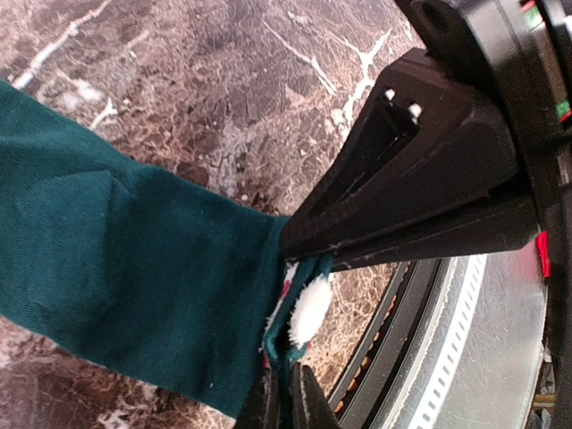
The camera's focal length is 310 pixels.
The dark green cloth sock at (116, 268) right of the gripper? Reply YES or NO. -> NO
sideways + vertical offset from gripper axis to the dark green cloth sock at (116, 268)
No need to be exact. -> 6 cm to the left / 3 cm up
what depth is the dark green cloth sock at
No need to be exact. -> 10 cm
